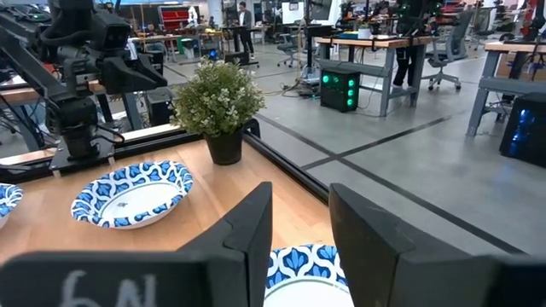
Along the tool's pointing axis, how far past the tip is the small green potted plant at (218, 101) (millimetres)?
413 millimetres

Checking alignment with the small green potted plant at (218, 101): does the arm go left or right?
Left

